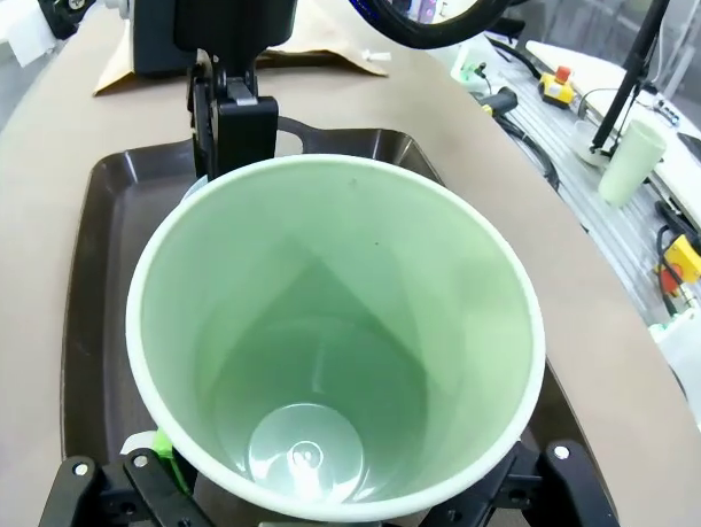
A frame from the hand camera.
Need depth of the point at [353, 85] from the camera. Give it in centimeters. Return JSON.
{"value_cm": 48.4}
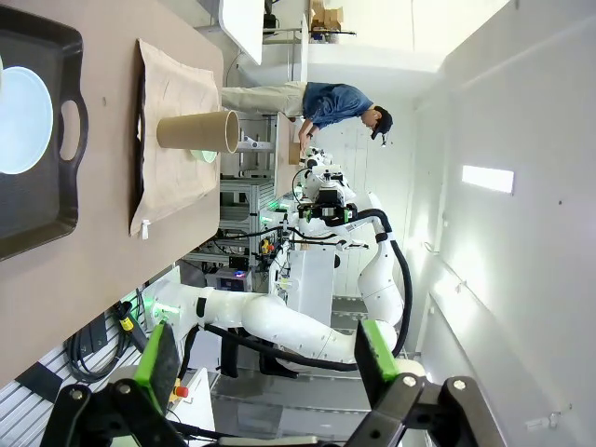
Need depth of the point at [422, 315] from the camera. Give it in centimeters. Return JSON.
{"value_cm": 465.8}
